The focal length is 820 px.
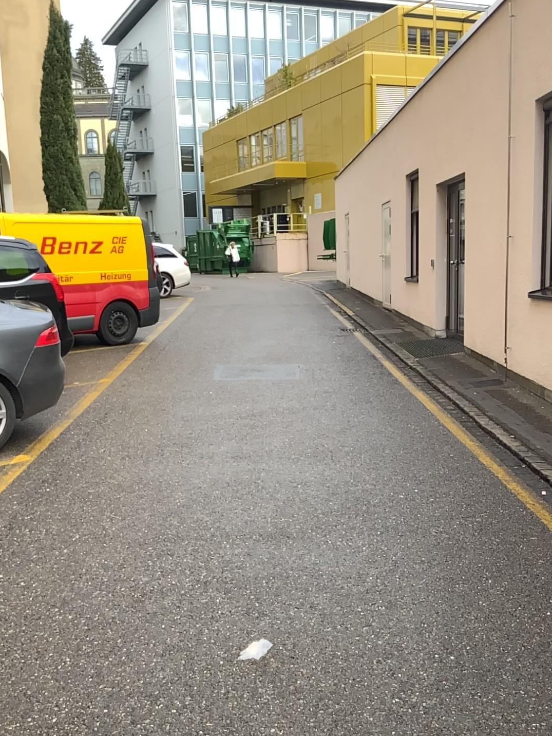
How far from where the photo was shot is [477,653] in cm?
308

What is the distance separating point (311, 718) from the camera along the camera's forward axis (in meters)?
2.66

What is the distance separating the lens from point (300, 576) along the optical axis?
3.77 meters

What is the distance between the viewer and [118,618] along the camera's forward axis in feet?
11.0

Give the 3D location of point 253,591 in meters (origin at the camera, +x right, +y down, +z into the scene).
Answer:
(-0.10, 0.99, 3.61)

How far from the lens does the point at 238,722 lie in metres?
2.64

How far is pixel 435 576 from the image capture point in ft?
12.4

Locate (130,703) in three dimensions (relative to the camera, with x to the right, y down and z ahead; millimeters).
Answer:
(-493, 1137, 2752)

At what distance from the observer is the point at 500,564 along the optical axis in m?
3.91

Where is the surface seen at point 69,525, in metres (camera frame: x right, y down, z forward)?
(-1.11, 0.85, 4.38)

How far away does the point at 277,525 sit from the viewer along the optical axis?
14.3ft

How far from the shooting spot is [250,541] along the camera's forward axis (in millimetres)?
4163
